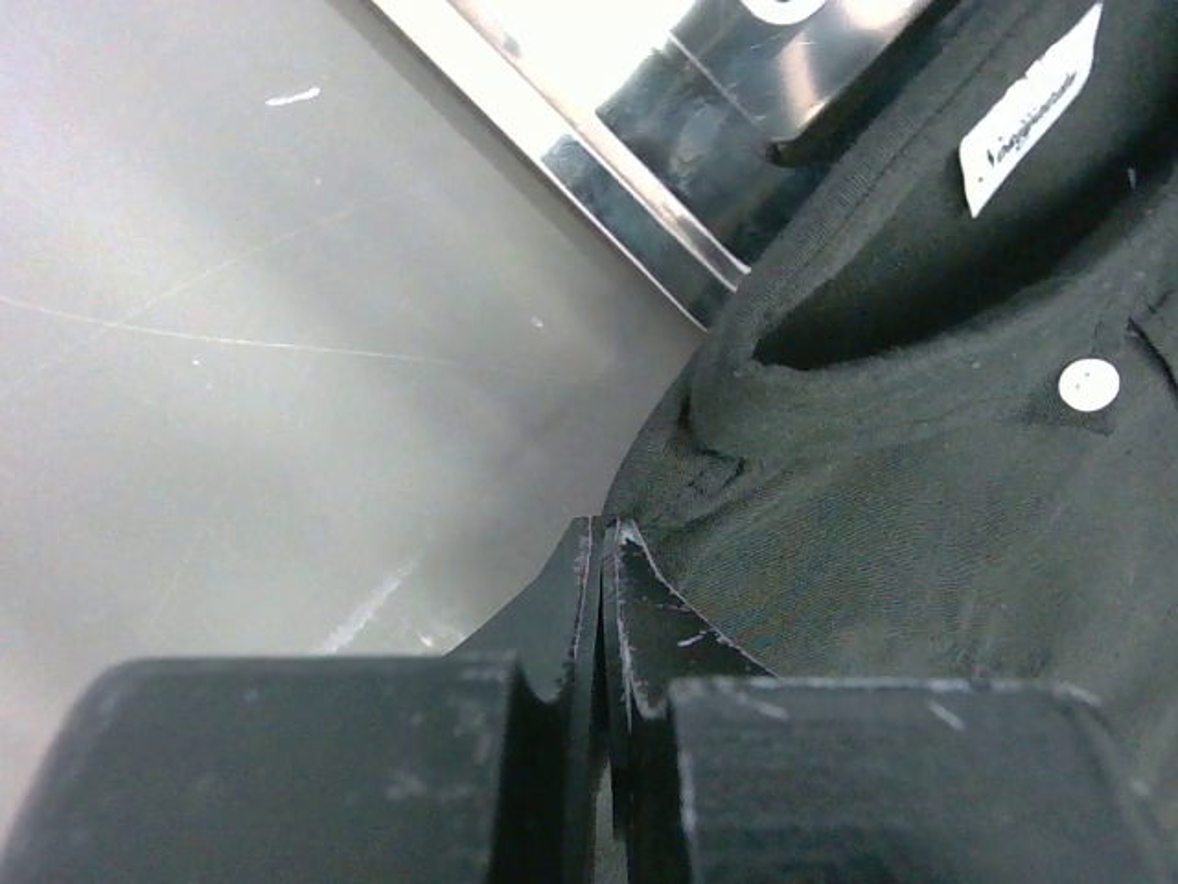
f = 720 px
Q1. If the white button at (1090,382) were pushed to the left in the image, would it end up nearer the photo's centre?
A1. yes

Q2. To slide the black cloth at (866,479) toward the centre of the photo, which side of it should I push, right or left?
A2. right

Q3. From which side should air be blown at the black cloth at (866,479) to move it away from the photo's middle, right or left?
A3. left

